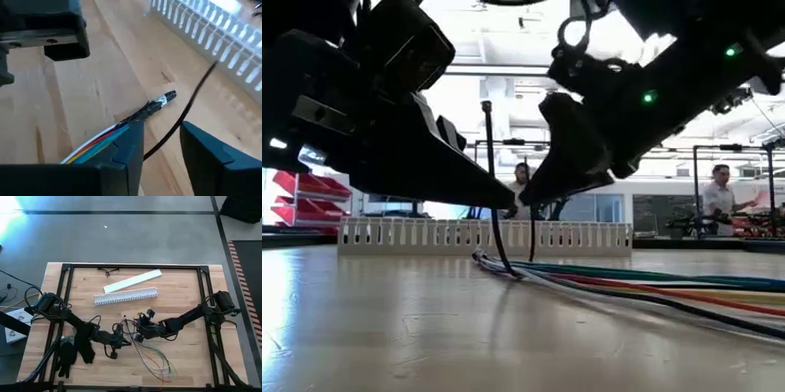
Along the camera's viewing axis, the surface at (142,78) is 21.5cm out.
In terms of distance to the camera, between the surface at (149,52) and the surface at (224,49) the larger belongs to the surface at (149,52).
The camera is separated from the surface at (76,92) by 19.9cm.
